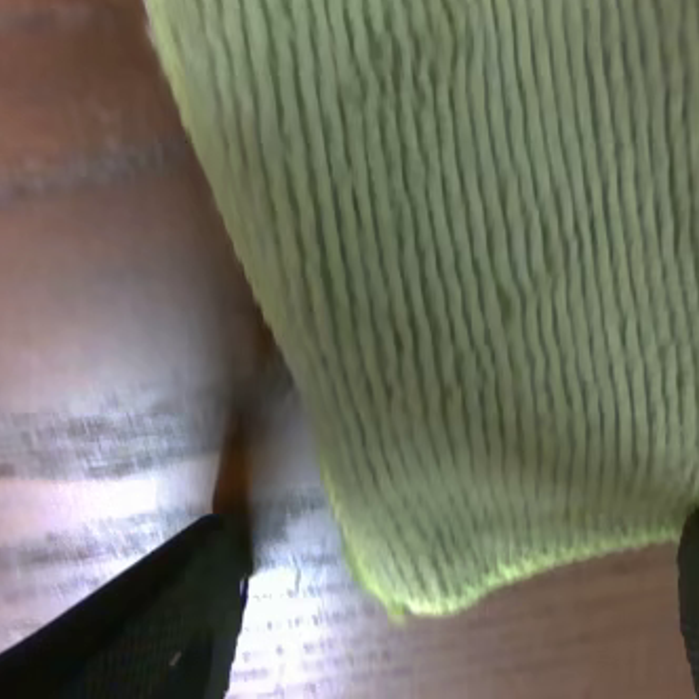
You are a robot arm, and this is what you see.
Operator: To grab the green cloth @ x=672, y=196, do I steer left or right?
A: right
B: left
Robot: A: right
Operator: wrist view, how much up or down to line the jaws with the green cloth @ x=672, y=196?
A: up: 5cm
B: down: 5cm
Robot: A: up: 5cm
